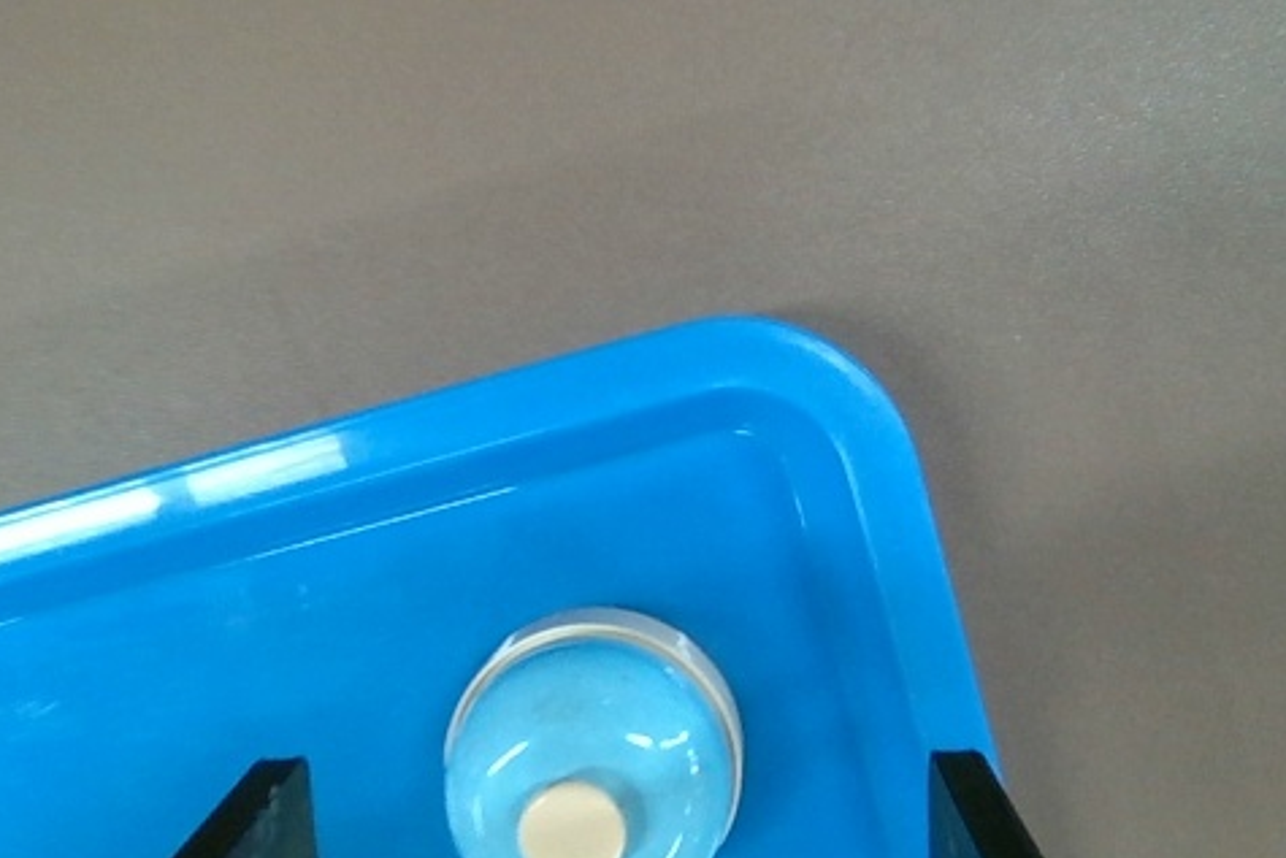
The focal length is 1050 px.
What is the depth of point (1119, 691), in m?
0.230
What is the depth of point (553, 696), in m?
0.204
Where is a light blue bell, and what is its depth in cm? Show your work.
Position in the image: (591, 764)
Opposite edges: (445, 771), (743, 771)
Size in pixels = 743 - 445 = 298 px
Real size: about 6.0 cm
Depth = focal length * real size / size in pixels = 1050 * 6.0 / 298 = 21.1 cm
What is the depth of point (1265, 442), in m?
0.227
